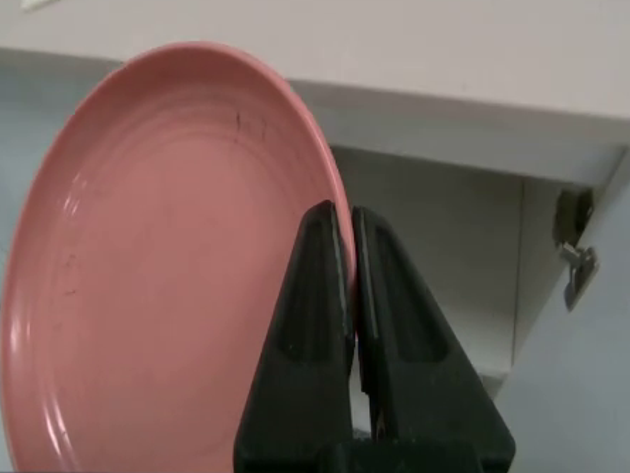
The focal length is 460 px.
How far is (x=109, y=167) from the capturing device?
0.182 m

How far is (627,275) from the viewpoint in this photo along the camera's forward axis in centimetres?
28.8

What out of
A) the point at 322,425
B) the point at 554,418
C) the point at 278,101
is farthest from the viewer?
the point at 554,418

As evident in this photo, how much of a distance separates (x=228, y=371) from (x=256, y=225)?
0.048 metres

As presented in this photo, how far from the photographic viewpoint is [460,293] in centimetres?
65.2

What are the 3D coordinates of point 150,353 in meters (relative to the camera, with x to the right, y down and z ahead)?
(-0.059, 0.042, 0.167)

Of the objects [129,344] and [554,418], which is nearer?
[129,344]

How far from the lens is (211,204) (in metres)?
0.161

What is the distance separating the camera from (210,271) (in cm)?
15.9

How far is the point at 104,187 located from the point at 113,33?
0.928 feet

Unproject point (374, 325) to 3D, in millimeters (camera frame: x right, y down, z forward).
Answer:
(11, 17, 90)

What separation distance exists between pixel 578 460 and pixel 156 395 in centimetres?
31.3

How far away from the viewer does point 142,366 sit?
0.168 metres

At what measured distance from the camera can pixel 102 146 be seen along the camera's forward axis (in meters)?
0.180

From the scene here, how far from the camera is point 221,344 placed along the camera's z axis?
15.2 centimetres

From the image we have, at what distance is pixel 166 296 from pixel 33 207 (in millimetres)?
71

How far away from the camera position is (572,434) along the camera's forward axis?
344mm

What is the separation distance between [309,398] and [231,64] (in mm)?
110

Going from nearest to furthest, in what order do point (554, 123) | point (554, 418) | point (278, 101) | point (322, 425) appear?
point (322, 425)
point (278, 101)
point (554, 123)
point (554, 418)

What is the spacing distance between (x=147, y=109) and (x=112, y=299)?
2.92 inches

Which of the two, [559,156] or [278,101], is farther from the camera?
[559,156]

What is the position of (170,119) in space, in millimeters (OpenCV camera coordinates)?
(-53, -43, 168)

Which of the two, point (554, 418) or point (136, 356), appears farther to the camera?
point (554, 418)
